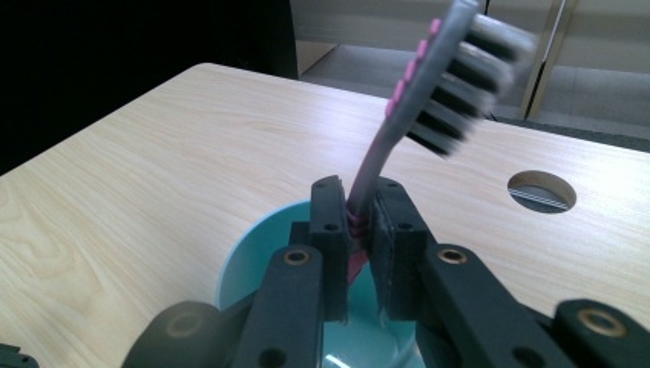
[INFO] the surface at (379, 181) depth estimate: 106 millimeters
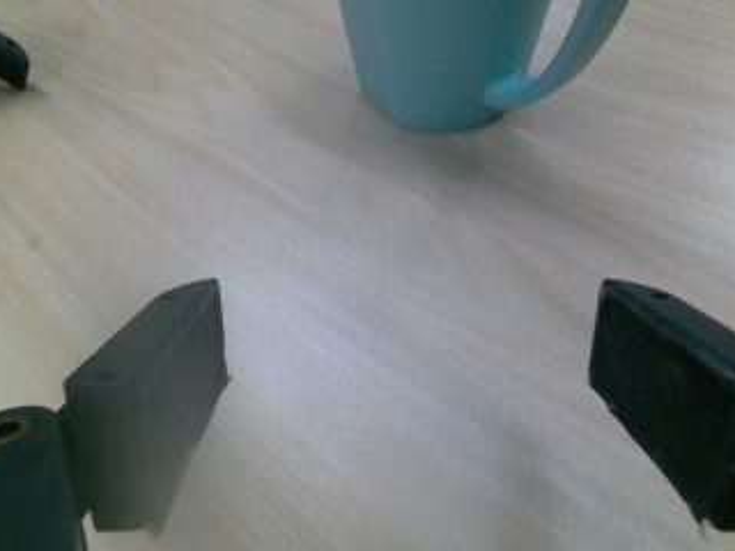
[INFO] the surface at (628, 469) depth estimate: 135 millimeters
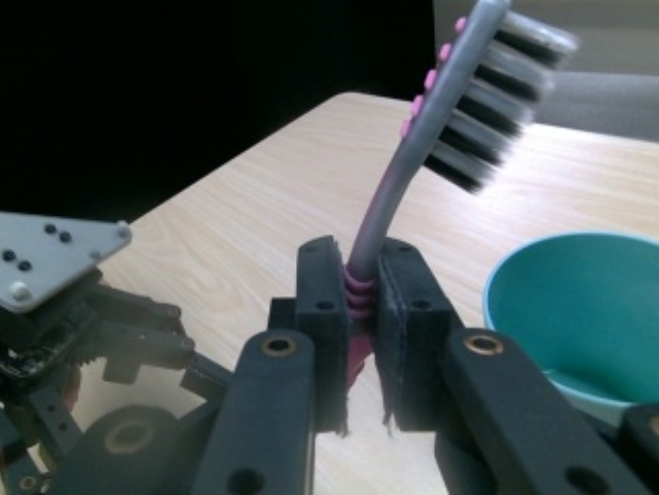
[INFO] the surface at (291, 174) depth estimate: 528 millimeters
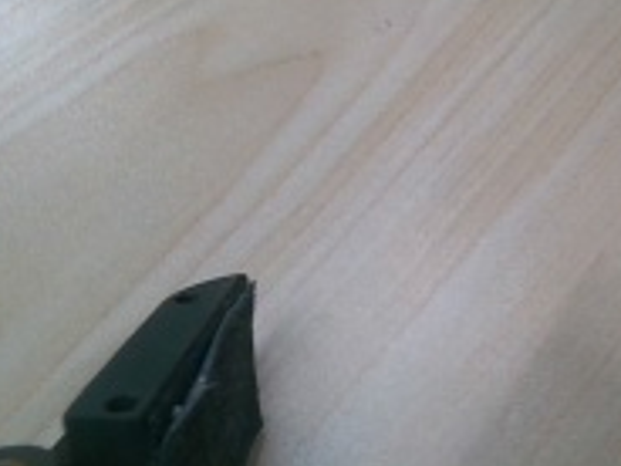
[INFO] the surface at (55, 275) depth estimate: 124 millimeters
